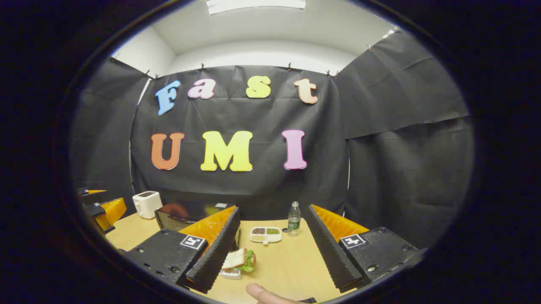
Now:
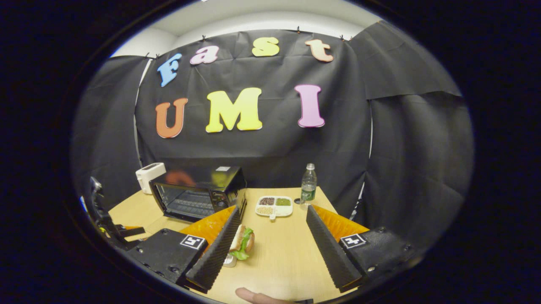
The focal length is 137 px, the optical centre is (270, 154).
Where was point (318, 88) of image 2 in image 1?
[302, 133]
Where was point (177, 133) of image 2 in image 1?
[172, 167]
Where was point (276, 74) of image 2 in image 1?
[266, 117]
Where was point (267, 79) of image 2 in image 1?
[258, 123]
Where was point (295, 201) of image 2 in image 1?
[283, 230]
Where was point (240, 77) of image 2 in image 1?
[233, 119]
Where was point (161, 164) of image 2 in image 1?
[157, 194]
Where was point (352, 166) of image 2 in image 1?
[332, 199]
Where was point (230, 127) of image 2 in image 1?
[223, 168]
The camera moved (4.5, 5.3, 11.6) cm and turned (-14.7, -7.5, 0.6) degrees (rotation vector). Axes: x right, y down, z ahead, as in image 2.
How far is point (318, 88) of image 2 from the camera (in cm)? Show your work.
In image 1: (302, 133)
Lens distortion: too large to triangulate
Estimated depth ≈ 72.0 cm
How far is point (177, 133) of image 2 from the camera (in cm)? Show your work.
In image 1: (172, 167)
Lens distortion: too large to triangulate
Estimated depth ≈ 76.8 cm
